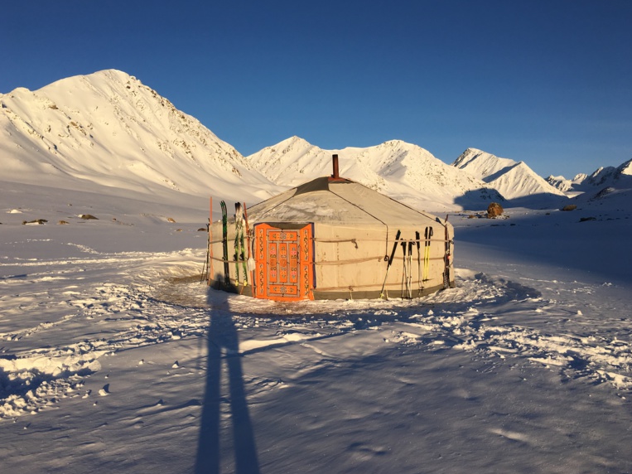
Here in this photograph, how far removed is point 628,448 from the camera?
3003mm

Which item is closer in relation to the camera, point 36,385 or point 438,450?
point 438,450

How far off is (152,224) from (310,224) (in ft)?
81.8

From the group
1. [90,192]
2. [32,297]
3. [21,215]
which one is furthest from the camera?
[90,192]

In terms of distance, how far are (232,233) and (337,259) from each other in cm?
268

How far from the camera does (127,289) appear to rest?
893 cm

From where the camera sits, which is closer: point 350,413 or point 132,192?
point 350,413

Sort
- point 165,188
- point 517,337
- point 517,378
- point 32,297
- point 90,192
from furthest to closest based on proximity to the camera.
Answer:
point 165,188 > point 90,192 > point 32,297 > point 517,337 > point 517,378

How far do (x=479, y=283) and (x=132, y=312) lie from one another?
7881 millimetres

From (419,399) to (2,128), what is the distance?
225ft

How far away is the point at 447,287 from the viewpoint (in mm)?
10025

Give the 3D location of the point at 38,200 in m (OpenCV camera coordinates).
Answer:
(-21.09, -2.74, 32.17)

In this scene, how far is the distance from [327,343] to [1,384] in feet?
11.3

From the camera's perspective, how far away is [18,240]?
56.2ft

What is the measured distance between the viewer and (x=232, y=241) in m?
9.78

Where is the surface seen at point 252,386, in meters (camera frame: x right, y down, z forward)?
(-0.61, 1.42, 4.05)

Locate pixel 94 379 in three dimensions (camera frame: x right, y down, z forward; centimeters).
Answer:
(-220, 141, 421)

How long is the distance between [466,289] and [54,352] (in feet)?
26.8

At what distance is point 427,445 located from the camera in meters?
3.00

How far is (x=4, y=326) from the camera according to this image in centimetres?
596

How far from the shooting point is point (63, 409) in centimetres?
362

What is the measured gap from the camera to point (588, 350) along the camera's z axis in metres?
4.97

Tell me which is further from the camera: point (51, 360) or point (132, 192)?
point (132, 192)
